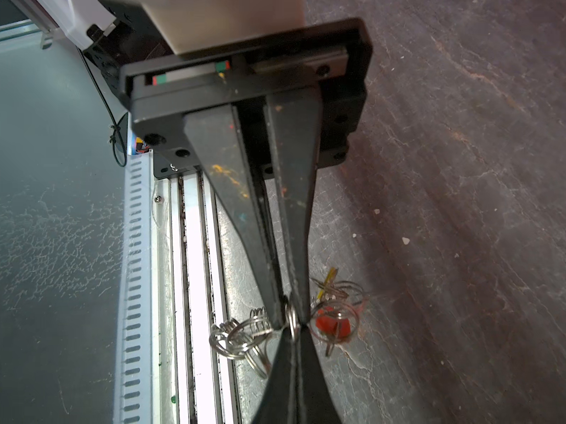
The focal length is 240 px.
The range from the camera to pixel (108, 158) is 38.6 centimeters.
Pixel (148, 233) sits 33.9 centimeters from the camera.
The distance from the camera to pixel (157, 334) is 29.7 centimeters.
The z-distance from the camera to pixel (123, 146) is 38.8 centimeters.
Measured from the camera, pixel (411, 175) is 32.0 centimeters away.
